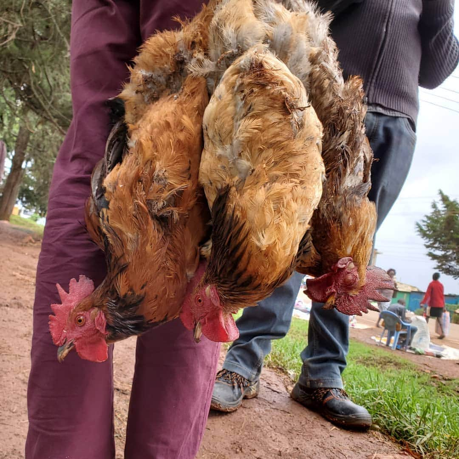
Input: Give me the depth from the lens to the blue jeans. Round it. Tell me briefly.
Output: About 1.5 metres from the camera.
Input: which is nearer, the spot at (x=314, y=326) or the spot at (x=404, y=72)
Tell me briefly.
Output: The spot at (x=404, y=72), by the look of it.
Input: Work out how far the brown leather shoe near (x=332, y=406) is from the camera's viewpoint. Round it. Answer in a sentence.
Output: It's 1.5 metres away.
